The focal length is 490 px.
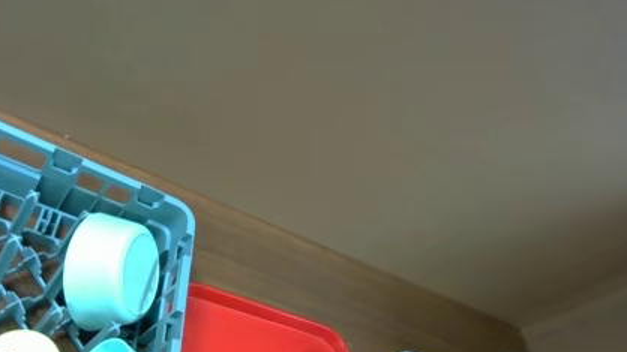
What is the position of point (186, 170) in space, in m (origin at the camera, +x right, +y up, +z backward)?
(-0.178, 0.008, -0.672)

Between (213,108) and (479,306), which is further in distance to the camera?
(479,306)

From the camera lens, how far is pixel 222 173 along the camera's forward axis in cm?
68.2

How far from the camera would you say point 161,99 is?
0.581 metres

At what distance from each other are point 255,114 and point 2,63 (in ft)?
0.978

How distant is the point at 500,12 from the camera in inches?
21.30

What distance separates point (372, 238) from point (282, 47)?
0.396 meters

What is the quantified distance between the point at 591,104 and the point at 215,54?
1.522 ft

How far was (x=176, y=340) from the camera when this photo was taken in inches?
16.77

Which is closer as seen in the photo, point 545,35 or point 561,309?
point 545,35

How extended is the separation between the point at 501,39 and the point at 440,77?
0.239 ft

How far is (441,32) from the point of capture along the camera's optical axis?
552mm

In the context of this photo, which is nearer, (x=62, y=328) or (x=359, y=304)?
(x=62, y=328)

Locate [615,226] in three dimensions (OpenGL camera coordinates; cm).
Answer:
(49.0, -8.5, -84.3)

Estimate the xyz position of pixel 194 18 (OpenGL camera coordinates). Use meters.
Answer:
(-0.126, 0.165, -0.511)

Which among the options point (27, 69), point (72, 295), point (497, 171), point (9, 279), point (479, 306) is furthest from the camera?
point (479, 306)

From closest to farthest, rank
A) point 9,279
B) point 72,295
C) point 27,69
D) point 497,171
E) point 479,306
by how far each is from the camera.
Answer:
point 72,295, point 9,279, point 27,69, point 497,171, point 479,306

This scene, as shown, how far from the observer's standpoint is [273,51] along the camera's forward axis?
1.801ft

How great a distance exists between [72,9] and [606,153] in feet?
2.295

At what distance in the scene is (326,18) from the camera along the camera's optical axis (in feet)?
1.728

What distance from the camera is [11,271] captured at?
1.459ft

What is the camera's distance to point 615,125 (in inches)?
26.58

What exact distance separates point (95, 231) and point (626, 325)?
97.3 centimetres
